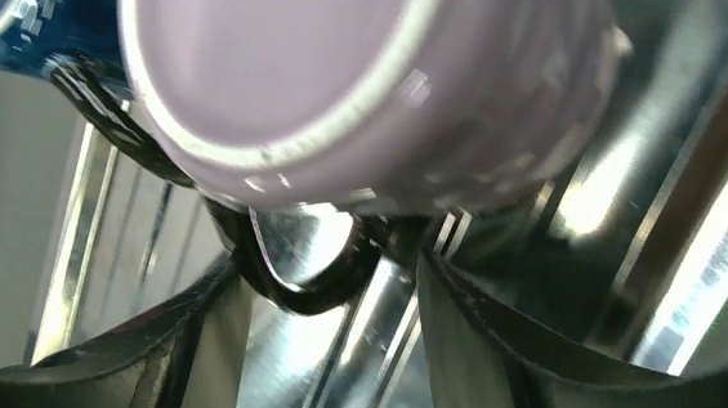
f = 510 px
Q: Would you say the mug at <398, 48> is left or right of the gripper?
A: right
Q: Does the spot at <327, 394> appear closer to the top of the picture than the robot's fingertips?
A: no
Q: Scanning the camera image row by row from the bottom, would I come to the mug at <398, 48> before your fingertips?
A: no
